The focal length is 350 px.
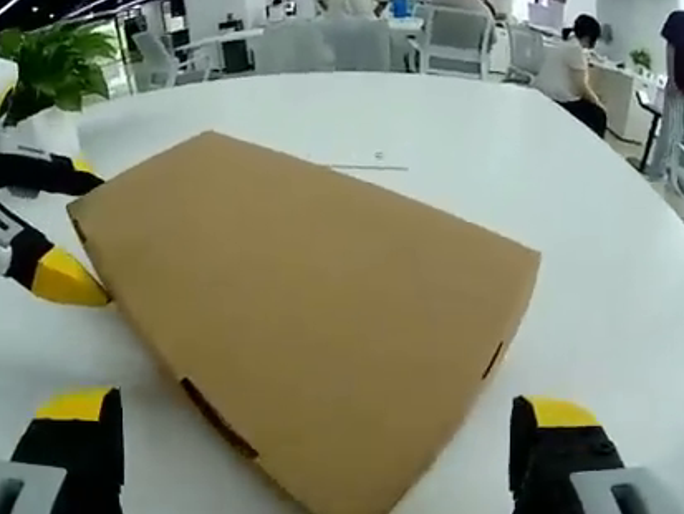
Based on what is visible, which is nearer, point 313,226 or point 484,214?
point 313,226

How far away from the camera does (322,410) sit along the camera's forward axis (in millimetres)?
103

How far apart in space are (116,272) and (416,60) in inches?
106.18

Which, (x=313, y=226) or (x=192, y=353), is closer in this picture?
(x=192, y=353)

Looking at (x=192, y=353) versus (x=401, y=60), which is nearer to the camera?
(x=192, y=353)

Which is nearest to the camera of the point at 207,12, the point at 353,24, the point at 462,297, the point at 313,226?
the point at 462,297

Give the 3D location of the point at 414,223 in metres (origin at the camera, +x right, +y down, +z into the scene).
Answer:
(0.038, -0.017, 0.176)

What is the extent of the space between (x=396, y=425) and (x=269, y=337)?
2.22 inches

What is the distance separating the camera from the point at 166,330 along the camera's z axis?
0.125 metres

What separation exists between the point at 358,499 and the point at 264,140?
0.514 m

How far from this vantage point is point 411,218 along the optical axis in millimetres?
179

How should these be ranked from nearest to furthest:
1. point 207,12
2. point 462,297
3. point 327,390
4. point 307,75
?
point 327,390 < point 462,297 < point 307,75 < point 207,12

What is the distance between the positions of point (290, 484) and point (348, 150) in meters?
0.442

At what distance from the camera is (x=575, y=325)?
0.231 meters

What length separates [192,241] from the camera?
17.2 centimetres

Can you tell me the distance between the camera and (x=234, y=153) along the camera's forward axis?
0.256 meters

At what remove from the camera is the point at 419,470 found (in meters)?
0.088

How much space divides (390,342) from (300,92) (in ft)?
2.472

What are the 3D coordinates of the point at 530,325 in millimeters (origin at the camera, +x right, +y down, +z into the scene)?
(146, 53, 236)

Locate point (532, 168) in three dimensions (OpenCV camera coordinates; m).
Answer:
(0.273, -0.121, 0.430)

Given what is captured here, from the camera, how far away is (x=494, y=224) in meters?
0.331

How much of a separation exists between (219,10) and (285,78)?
4.824 metres

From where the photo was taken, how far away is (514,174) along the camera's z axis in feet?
1.357
